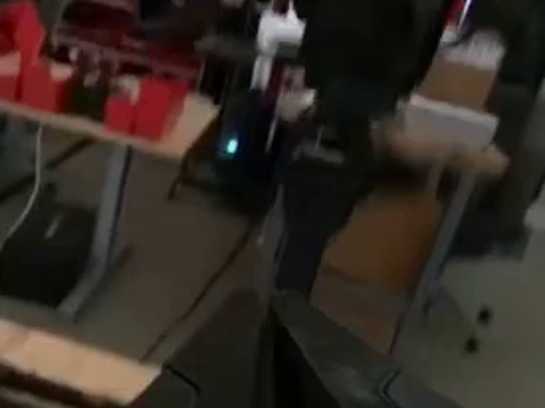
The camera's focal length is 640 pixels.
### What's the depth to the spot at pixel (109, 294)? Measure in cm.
261.4

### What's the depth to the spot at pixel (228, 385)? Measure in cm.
7.1

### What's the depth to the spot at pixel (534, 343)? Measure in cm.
329.8

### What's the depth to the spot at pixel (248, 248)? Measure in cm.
339.6

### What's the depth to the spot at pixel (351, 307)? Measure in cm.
246.5

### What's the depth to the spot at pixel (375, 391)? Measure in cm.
7.1

